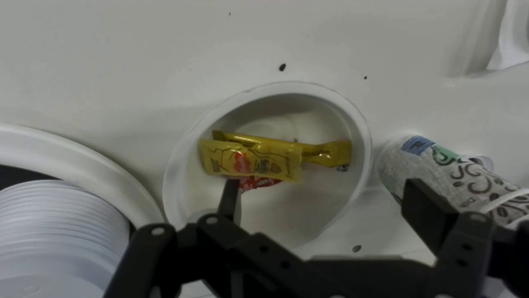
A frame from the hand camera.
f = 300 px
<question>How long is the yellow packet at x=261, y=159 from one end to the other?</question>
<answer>I'd guess 7.7 centimetres.</answer>
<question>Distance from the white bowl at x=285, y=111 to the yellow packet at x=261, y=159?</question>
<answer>Looks like 4.5 centimetres.</answer>
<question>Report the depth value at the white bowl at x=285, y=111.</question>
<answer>Maybe 24.6 centimetres.</answer>
